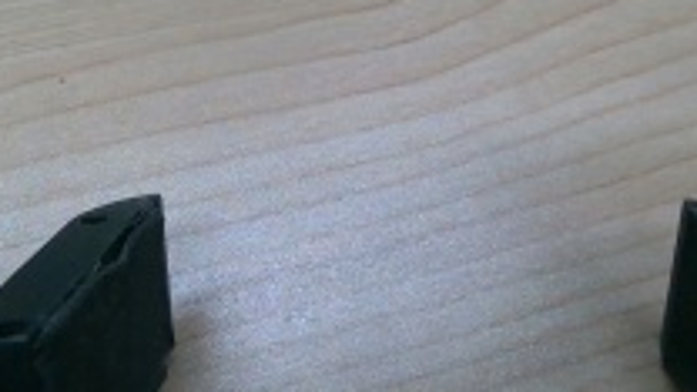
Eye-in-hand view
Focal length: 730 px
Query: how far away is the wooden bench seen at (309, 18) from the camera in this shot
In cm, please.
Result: 13.6
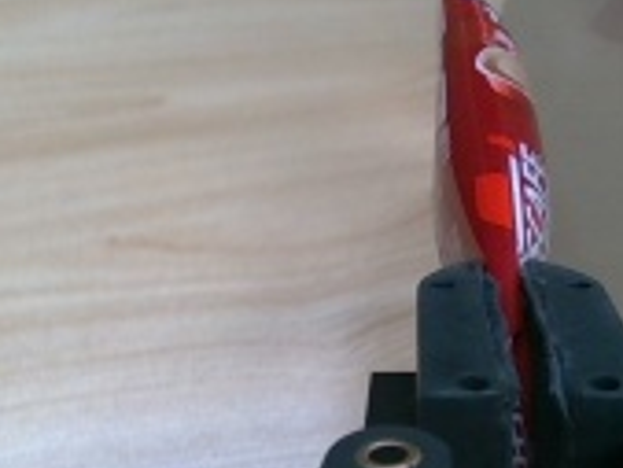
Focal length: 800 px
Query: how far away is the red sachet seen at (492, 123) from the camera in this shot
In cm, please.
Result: 12.0
